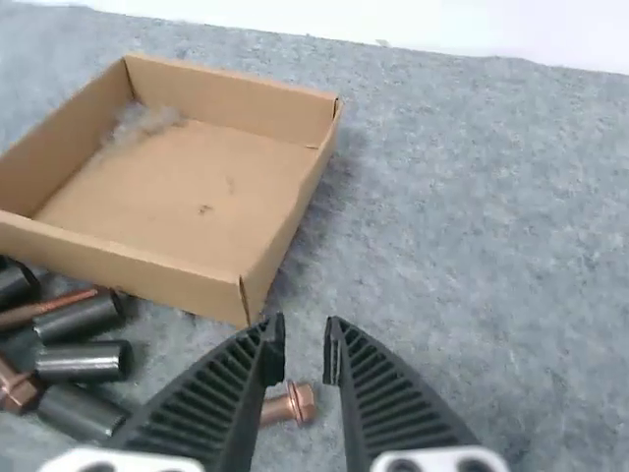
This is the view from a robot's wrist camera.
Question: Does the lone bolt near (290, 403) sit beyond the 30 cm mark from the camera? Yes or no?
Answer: no

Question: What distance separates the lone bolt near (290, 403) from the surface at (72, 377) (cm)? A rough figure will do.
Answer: Just about 10 cm.

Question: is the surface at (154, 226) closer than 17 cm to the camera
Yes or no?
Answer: no

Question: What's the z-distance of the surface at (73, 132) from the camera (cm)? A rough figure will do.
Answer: 29 cm from the camera.

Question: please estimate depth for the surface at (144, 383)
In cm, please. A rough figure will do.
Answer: Roughly 20 cm from the viewpoint.

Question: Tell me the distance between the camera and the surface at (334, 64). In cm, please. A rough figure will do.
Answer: It's about 39 cm away.

